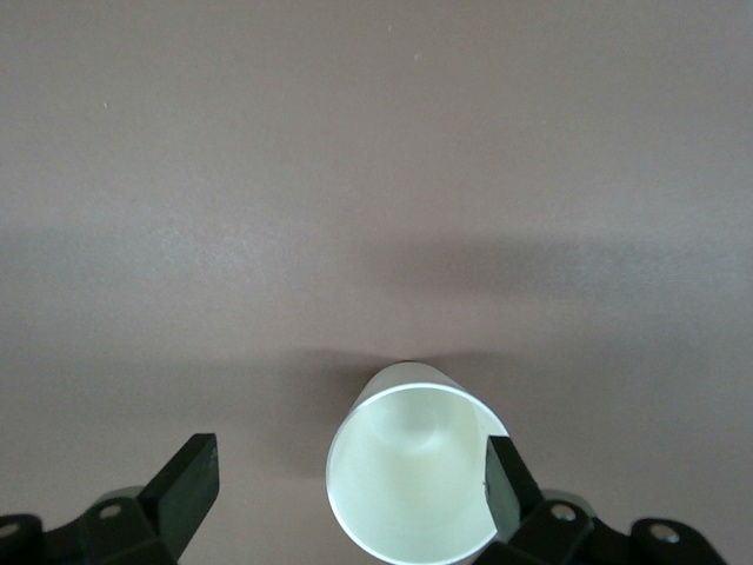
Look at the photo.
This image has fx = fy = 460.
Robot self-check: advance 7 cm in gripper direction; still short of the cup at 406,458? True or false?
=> true
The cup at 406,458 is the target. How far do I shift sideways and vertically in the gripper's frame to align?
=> right by 2.5 cm and down by 4.4 cm
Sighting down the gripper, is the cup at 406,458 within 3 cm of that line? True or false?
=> false
